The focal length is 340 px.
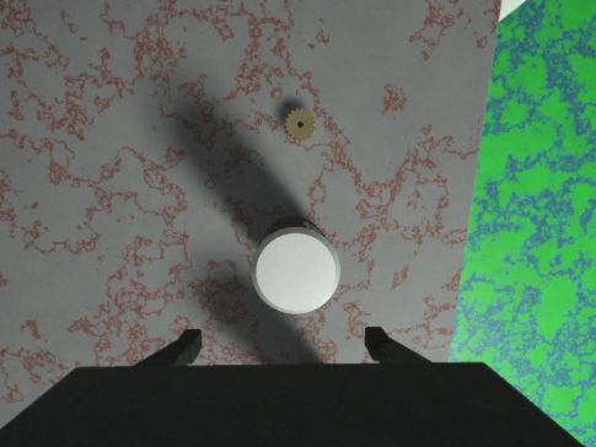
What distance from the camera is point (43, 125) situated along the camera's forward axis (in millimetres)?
350

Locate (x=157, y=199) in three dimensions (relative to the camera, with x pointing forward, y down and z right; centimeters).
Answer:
(36.0, -2.2, -14.9)

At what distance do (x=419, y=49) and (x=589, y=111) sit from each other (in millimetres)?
925

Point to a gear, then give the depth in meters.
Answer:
(300, 119), 0.347 meters

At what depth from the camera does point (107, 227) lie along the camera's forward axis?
1.183 ft

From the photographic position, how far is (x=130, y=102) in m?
0.35

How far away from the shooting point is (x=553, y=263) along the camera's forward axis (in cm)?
102.8

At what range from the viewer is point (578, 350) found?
105.6 cm

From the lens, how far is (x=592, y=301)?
3.421ft

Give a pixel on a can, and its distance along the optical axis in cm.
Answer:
(295, 267), 24.7 cm

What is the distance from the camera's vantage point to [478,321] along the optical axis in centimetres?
103.6

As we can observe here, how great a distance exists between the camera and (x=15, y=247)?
1.177ft

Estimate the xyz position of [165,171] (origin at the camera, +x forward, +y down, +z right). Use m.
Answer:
(0.358, -0.051, -0.139)
